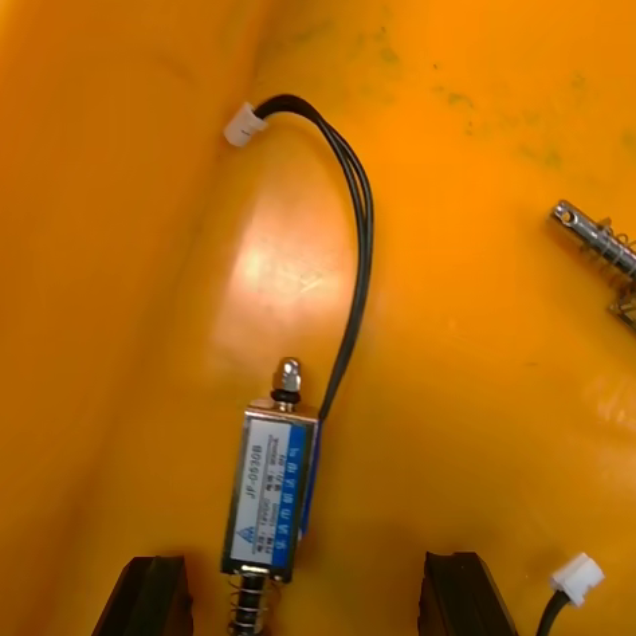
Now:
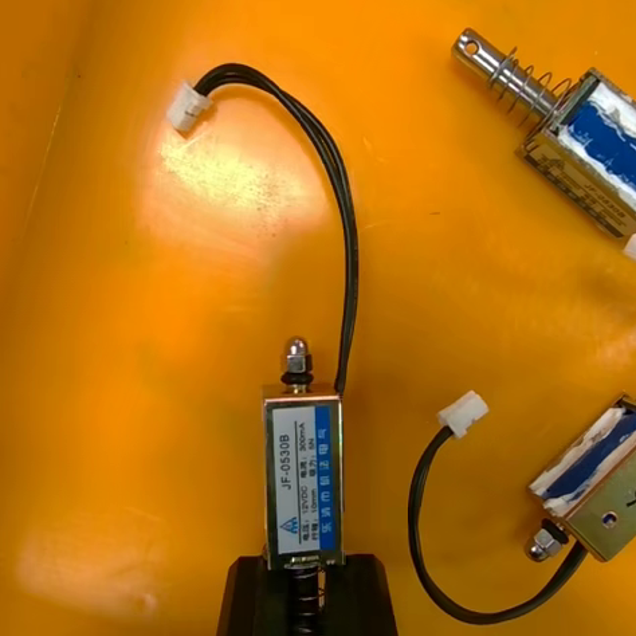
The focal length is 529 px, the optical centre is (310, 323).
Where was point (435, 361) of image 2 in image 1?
[534, 513]
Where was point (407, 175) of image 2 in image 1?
[504, 329]
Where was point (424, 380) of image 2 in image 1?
[523, 532]
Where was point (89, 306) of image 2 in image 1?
[192, 449]
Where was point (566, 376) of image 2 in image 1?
out of view
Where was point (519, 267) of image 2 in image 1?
[615, 419]
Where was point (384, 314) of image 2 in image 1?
[482, 464]
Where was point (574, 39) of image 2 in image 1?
out of view
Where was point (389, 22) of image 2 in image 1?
[485, 189]
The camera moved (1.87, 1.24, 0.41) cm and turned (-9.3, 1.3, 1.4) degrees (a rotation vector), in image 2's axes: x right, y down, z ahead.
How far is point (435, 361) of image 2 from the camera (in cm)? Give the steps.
In image 1: (534, 513)
Lens distortion: small
Without the rotation = (534, 513) rotated by (9.3, -1.3, -1.4) degrees = (514, 414)
Shift in x = 514 - 435 = 79 px
Pixels from centre = 514 - 310 = 204 px
Depth = (focal length * move right - pixels from centre * move ahead) / shift = (529 * 1.87 - 204 * 0.41) / 79 = (989.23 - 83.64) / 79 = 905.59 / 79 = 11.5 cm
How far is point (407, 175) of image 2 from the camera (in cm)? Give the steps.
In image 1: (504, 329)
Lens distortion: small
Without the rotation = (504, 329) rotated by (9.3, -1.3, -1.4) degrees = (492, 238)
Shift in x = 492 - 407 = 85 px
Pixels from centre = 492 - 310 = 182 px
Depth = (focal length * move right - pixels from centre * move ahead) / shift = (529 * 1.87 - 182 * 0.41) / 85 = (989.23 - 74.62) / 85 = 914.61 / 85 = 10.8 cm
